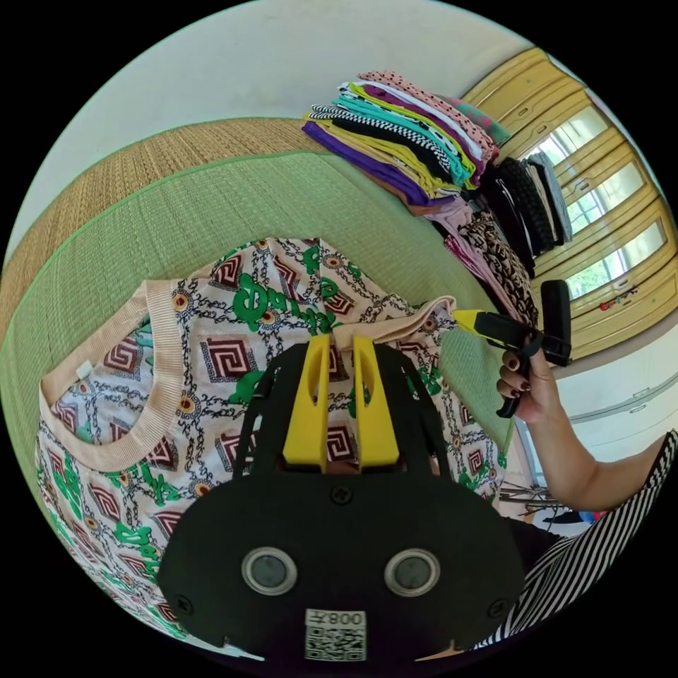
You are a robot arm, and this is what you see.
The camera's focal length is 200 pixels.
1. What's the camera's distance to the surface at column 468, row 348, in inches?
16.4 inches
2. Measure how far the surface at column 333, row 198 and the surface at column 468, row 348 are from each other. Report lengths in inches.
17.9 inches
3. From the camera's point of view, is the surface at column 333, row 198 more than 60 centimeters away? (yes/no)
No
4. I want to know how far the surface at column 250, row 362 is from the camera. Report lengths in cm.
21.2 centimeters
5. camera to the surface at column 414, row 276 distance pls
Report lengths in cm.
39.0 centimeters
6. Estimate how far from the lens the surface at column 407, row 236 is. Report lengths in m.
0.428 meters
